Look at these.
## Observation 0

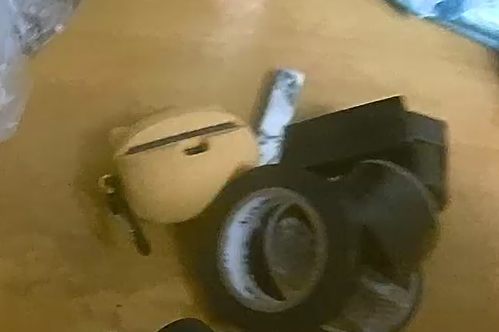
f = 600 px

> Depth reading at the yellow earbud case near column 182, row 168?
approximately 26.3cm
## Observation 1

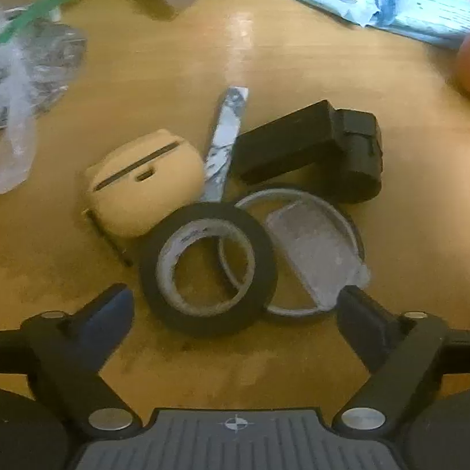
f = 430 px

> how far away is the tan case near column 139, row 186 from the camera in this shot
approximately 22.5cm
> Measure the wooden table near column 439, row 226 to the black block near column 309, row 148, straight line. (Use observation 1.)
approximately 10.9cm
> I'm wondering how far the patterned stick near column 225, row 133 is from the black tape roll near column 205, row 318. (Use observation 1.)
approximately 13.0cm
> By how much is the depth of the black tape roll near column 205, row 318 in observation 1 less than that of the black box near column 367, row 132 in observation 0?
9.0cm
